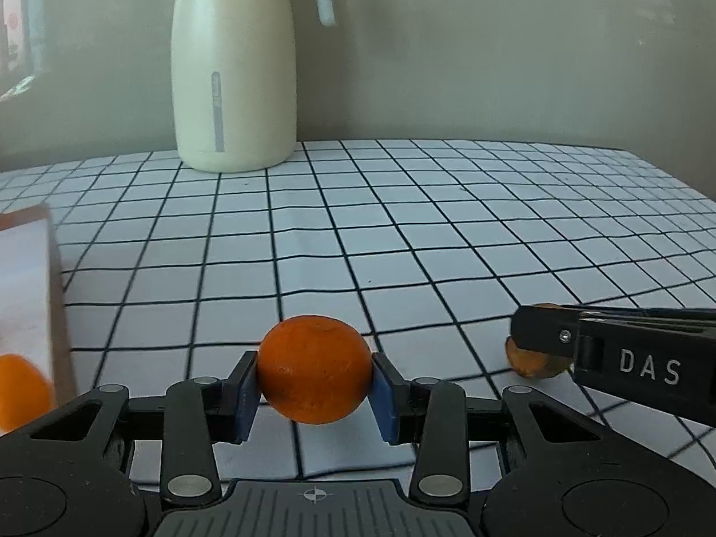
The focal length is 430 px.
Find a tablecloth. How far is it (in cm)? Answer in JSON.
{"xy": [430, 237], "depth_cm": 31.2}
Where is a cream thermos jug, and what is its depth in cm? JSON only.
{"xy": [233, 48], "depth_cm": 36.3}
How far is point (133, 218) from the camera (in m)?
0.338
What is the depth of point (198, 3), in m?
0.344
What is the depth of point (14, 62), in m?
0.434
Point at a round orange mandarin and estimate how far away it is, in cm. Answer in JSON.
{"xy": [314, 368], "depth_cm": 12.4}
